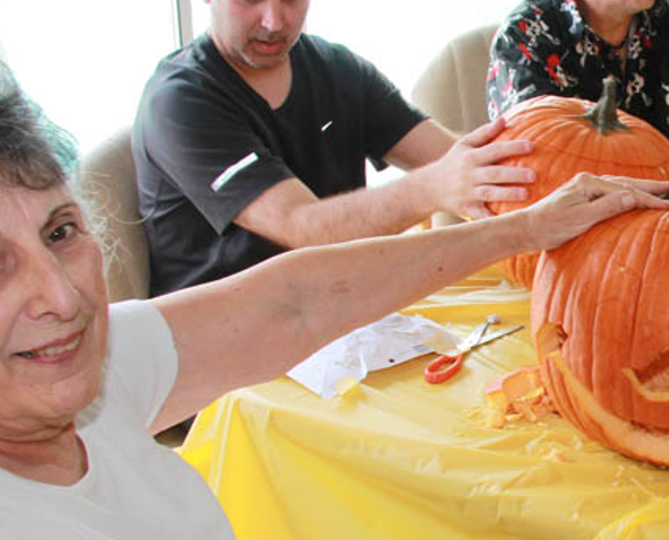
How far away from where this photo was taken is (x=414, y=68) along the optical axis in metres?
3.56

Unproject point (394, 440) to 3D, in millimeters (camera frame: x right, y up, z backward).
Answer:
(71, -202, -1352)

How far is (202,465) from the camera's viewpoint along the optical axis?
5.20 ft

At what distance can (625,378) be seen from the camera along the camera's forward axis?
124 centimetres

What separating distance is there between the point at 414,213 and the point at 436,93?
3.21 ft

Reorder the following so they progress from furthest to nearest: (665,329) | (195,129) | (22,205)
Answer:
(195,129) > (665,329) > (22,205)

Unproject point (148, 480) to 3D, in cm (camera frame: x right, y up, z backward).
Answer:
(-17, -19, -105)

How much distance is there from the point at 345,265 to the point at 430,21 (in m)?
2.43

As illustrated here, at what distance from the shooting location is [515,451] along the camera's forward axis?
4.31ft

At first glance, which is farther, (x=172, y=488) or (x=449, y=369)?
(x=449, y=369)

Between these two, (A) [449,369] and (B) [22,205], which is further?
(A) [449,369]

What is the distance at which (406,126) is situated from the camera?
225 centimetres

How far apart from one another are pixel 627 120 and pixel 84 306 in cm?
98

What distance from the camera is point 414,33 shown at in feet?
11.9

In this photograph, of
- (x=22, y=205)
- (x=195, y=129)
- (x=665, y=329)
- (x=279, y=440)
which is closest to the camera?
(x=22, y=205)

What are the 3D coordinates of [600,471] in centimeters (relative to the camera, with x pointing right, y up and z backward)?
(30, -23, -125)

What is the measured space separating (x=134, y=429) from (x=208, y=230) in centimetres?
94

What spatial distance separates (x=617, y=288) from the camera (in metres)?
1.24

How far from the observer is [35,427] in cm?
95

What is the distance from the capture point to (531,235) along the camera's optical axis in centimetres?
135

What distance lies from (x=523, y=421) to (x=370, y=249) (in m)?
0.28

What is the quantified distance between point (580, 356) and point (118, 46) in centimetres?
200
